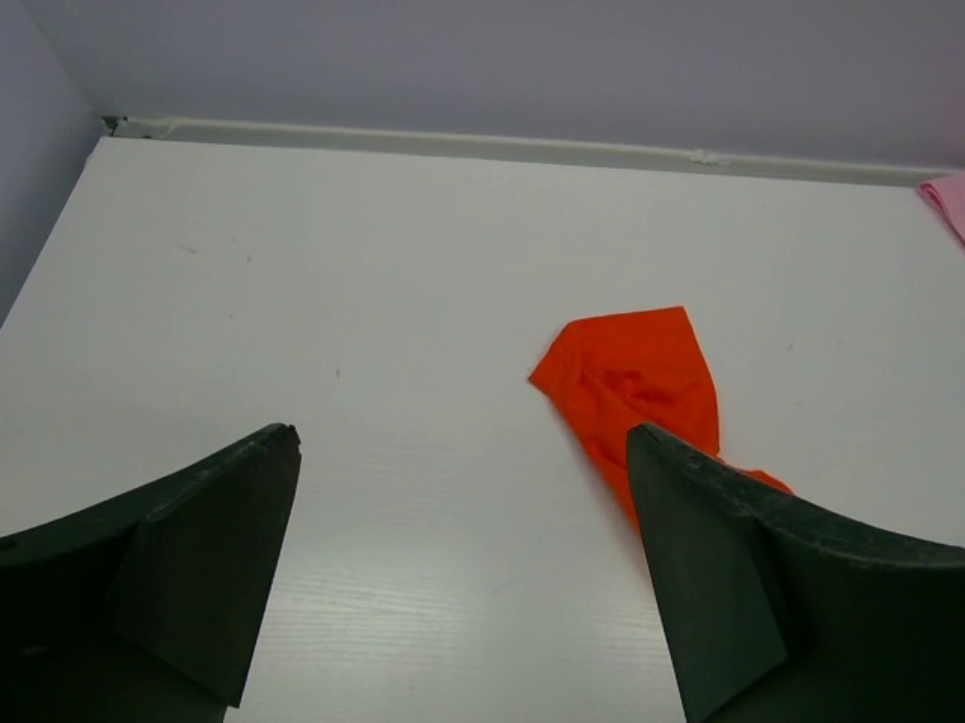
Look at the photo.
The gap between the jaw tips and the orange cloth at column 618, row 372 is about 31.9 cm.
